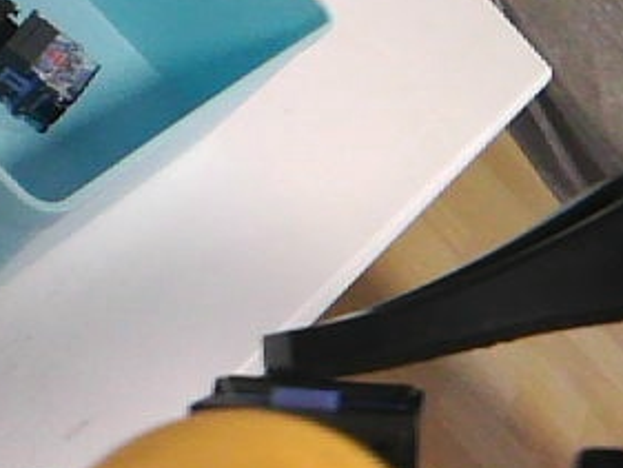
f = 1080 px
How much distance separates the camera from the point at (260, 455)? No need to be exact.
Answer: It's about 9 cm away.
What's the depth of the point at (83, 129) in this frame? No need to be exact.
Answer: The depth is 51 cm.
Camera distance of the point at (440, 320)? No need to be exact.
Answer: Estimated at 16 cm.
I need to know which of the point at (83, 384) and the point at (588, 85) is farther from the camera.
Answer: The point at (588, 85) lies farther out.
Which one is closer to the lens, the point at (335, 382) or the point at (495, 29), in this image?
Answer: The point at (335, 382) is closer to the camera.
